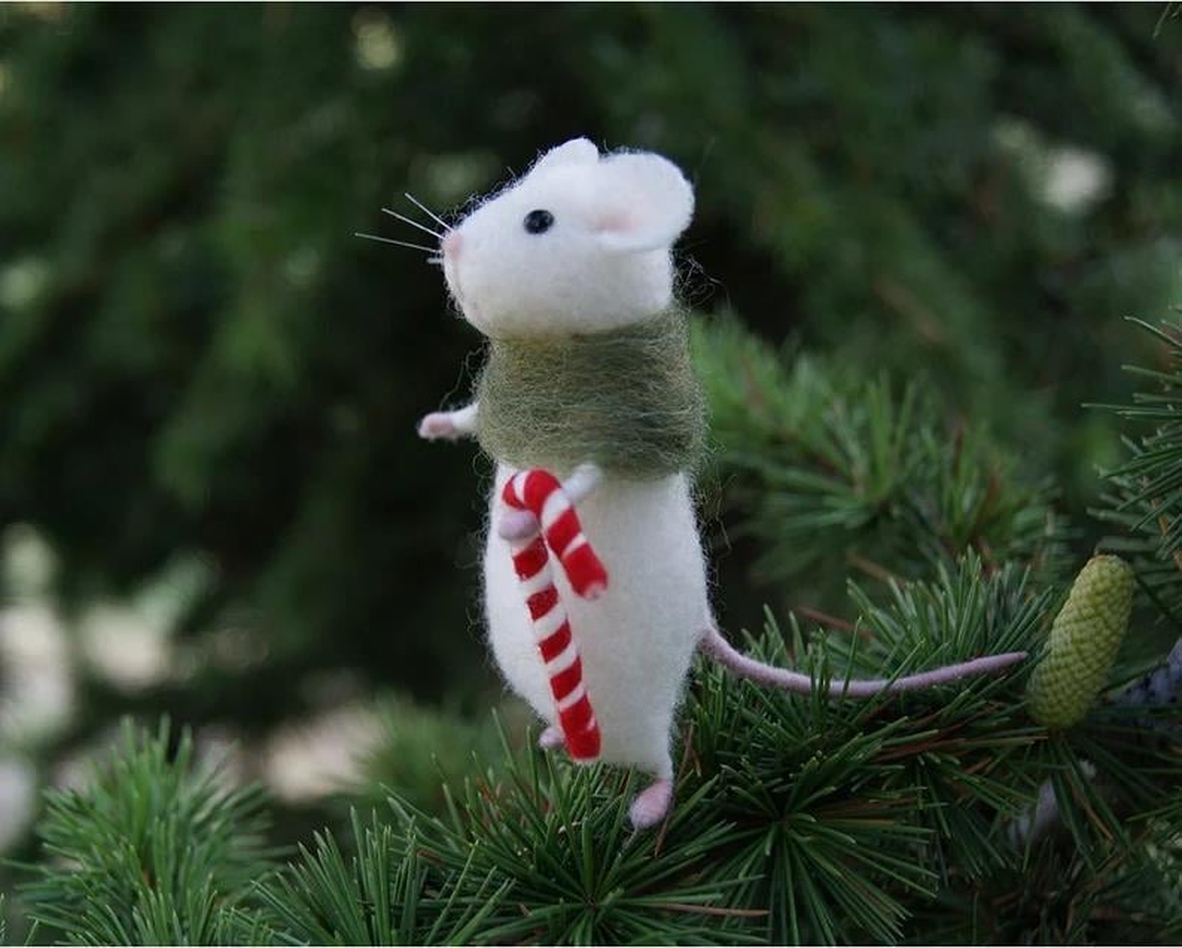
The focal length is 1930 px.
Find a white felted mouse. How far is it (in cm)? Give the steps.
Position in the image: (593, 460)
Edges: (551, 151), (652, 823)
Span in pixels = √((652 - 551)² + (823 - 151)²) = 680 px
Real span ≈ 11.2 cm
Depth = focal length × real span / span in pixels = 1930 × 11.2 / 680 = 31.8 cm
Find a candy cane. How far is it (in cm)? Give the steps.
Position in the image: (550, 603)
Edges: (538, 469), (585, 761)
Span in pixels = √((585 - 538)² + (761 - 469)²) = 296 px
Real span ≈ 4.7 cm
Depth = focal length × real span / span in pixels = 1930 × 4.7 / 296 = 30.6 cm
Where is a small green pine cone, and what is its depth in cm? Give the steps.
Position in the image: (1083, 643)
Edges: (1047, 726), (1118, 557)
Span in pixels = √((1118 - 1047)² + (726 - 557)²) = 183 px
Real span ≈ 3.0 cm
Depth = focal length × real span / span in pixels = 1930 × 3.0 / 183 = 31.6 cm
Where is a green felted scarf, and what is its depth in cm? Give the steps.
Position in the image: (596, 399)
Edges: (480, 402), (703, 399)
Span in pixels = √((703 - 480)² + (402 - 399)²) = 223 px
Real span ≈ 3.7 cm
Depth = focal length × real span / span in pixels = 1930 × 3.7 / 223 = 32.0 cm
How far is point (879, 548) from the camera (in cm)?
41.5
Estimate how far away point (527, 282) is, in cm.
31.1
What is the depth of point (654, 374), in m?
0.323
